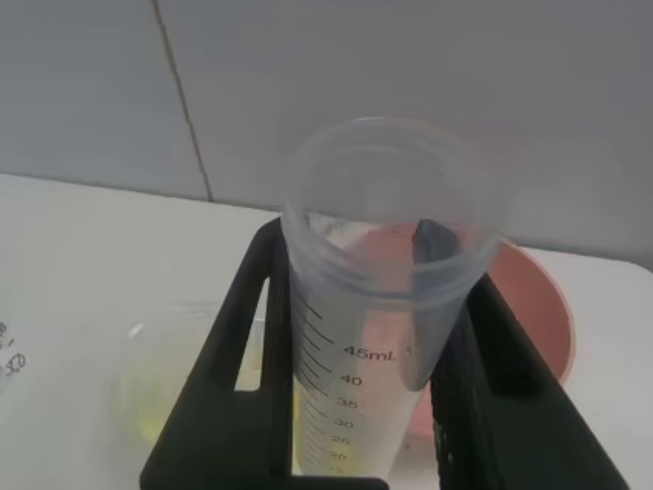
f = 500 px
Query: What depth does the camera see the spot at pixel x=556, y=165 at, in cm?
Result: 35.7 centimeters
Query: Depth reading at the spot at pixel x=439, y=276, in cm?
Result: 8.5 centimeters
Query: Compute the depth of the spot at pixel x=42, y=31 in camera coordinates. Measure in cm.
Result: 37.2 centimeters
